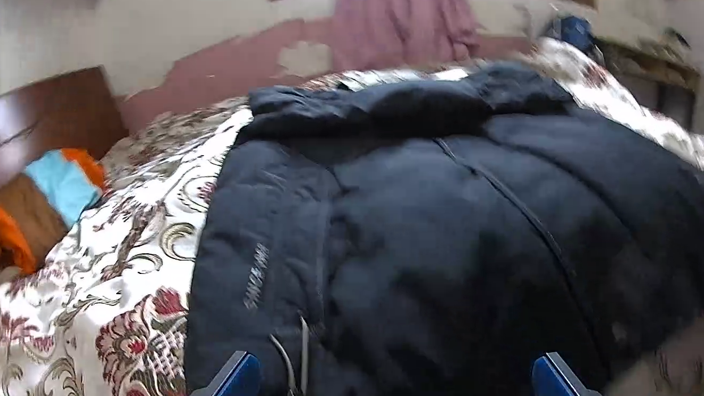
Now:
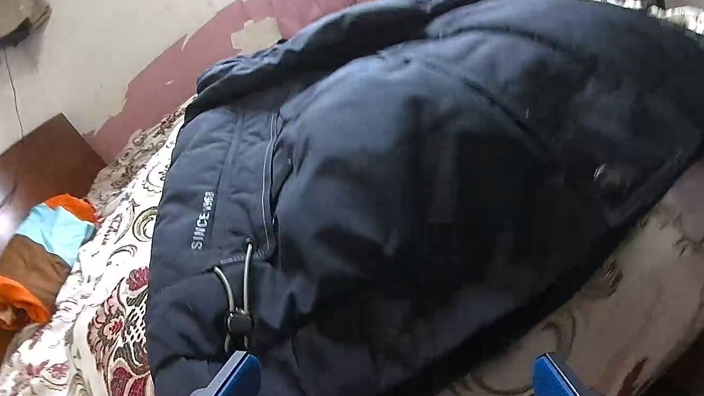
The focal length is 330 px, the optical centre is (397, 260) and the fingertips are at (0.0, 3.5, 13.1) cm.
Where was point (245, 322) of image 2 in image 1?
out of view
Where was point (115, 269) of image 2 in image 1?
[137, 277]
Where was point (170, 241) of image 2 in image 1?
[218, 286]
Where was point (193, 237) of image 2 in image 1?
[246, 293]
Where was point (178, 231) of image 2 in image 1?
[227, 278]
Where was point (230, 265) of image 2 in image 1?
[287, 338]
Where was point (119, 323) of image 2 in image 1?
[140, 343]
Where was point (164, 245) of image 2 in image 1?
[211, 289]
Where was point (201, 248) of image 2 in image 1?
[254, 309]
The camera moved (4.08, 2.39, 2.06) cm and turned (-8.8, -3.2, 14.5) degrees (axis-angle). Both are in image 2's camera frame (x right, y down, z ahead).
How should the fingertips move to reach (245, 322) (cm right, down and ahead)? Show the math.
Same point in image 1: out of view, so can't triangulate
Depth ~ 12.1 cm
Right of the camera ~ -6.1 cm
Down from the camera ~ 2.5 cm
Offset = (right, down, depth) - fingertips = (-6.1, 2.5, 12.1) - (0.0, 3.5, 13.1) = (-6.1, -1.0, -1.0) cm
Is that point where the fingertips would close? no
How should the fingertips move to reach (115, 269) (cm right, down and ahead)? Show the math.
Same point in image 1: (137, 277)
Lens distortion: too large to triangulate
Depth ~ 18.5 cm
Right of the camera ~ -21.9 cm
Down from the camera ~ 0.7 cm
Offset = (right, down, depth) - fingertips = (-21.9, 0.7, 18.5) - (0.0, 3.5, 13.1) = (-21.9, -2.8, 5.4) cm
Is that point where the fingertips would close? no
